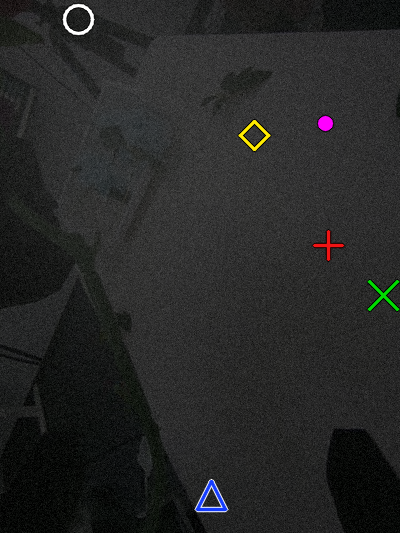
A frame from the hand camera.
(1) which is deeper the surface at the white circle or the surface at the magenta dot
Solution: The surface at the white circle
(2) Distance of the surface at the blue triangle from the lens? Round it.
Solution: Approx. 51 centimetres
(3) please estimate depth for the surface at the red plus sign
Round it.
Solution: Approx. 45 centimetres
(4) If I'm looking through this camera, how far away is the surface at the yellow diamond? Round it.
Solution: Approx. 60 centimetres
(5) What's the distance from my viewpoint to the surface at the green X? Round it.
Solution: Approx. 39 centimetres
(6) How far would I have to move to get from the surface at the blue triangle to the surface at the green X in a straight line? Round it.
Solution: Approx. 38 centimetres
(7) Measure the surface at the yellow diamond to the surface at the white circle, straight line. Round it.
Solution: Approx. 82 centimetres
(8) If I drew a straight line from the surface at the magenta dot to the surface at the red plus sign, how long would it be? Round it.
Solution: Approx. 18 centimetres
